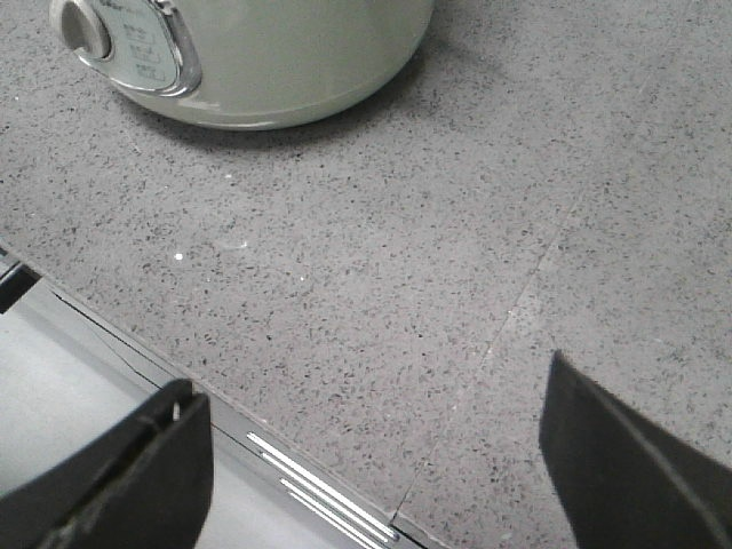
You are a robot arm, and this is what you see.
Prompt: Need depth of pixel (603, 420) from the camera. Tell me briefly.
Response: I'd estimate 9.0 cm.

Prompt: Find the distance between pixel (411, 65) and the camera. Tell me briefly.
Response: It's roughly 41.3 cm from the lens.

Prompt: I want to know how far pixel (493, 73) is from the camera. Tell me briefly.
Response: It's roughly 40.9 cm from the lens.

